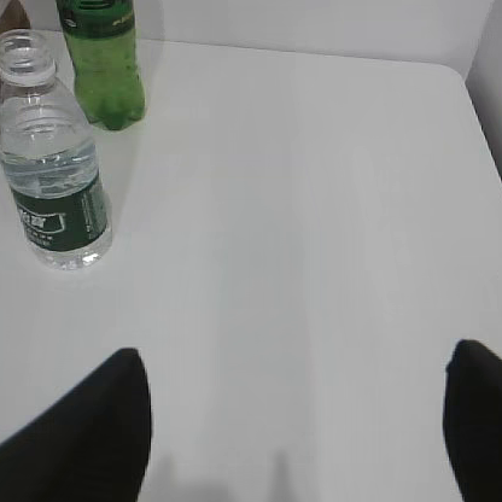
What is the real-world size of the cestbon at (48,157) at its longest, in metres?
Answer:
About 0.160 m.
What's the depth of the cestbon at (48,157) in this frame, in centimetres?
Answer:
About 35.9 cm.
